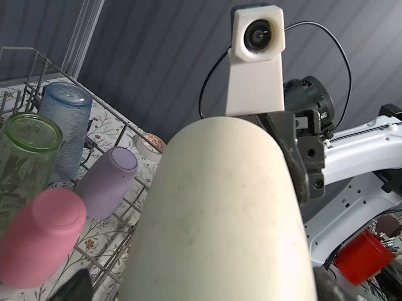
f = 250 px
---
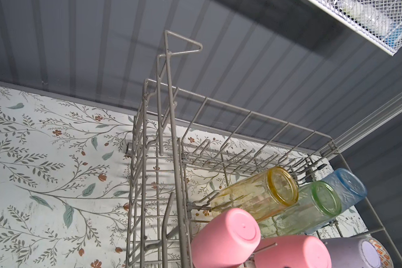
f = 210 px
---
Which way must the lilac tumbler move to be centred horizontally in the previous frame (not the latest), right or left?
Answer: right
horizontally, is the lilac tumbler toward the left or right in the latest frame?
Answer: right
